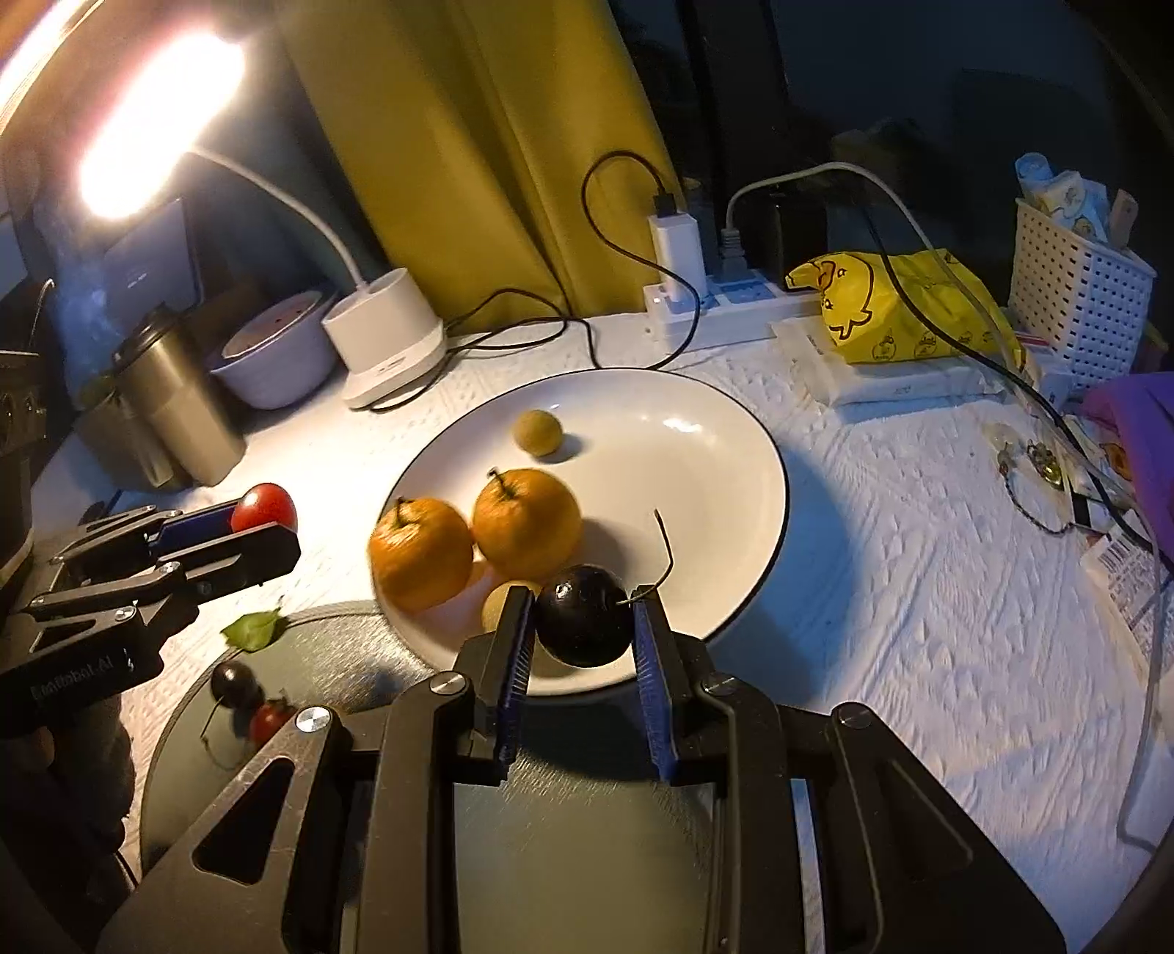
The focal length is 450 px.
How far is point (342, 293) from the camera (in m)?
0.35
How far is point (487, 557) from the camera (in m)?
0.16
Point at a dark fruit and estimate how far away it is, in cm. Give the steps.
Location: (585, 627)
Edge pixels: (585, 564), (585, 667)
Apparent size = 667 − 564 = 103 px
Actual size ≈ 2.7 cm
Distance from the camera = focal length × actual size ÷ apparent size = 450 × 2.7 ÷ 103 = 11.8 cm
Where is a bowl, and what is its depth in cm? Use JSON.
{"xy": [283, 352], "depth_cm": 32.2}
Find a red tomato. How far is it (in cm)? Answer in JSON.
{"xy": [266, 505], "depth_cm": 13.3}
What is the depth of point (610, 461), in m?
0.22
